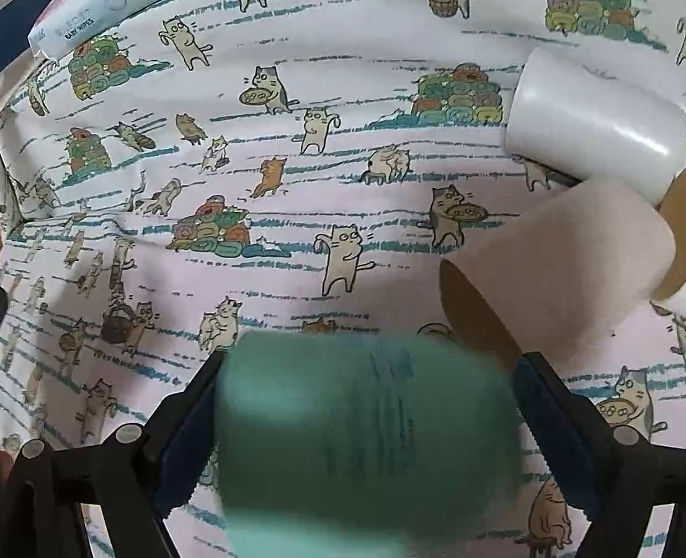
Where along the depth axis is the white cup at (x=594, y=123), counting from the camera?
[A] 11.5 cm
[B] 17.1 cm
[B]
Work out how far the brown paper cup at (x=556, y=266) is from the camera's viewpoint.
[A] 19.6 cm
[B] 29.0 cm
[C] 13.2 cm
[C]
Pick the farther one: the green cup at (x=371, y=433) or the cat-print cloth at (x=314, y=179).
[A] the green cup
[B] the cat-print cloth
[B]
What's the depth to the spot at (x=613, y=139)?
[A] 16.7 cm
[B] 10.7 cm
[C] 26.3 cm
[A]
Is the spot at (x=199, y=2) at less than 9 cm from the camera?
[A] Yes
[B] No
[B]
